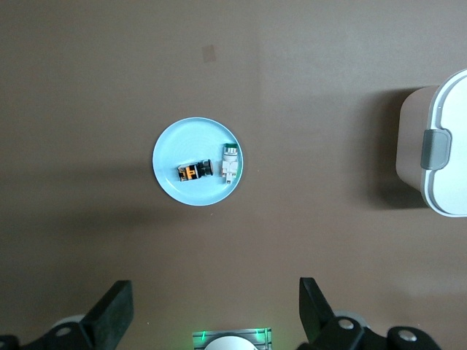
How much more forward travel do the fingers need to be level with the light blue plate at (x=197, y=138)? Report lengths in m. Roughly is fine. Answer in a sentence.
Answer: Projected onto the approach axis, the distance from the fingertips to the light blue plate at (x=197, y=138) comes to 0.43m.
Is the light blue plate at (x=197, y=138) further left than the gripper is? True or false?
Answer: True.
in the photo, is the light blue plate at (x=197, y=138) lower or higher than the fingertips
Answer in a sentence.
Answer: The light blue plate at (x=197, y=138) is higher in the photo.
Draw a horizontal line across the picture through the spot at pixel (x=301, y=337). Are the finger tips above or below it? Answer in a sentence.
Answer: In the picture, the finger tips are above the spot at pixel (x=301, y=337).
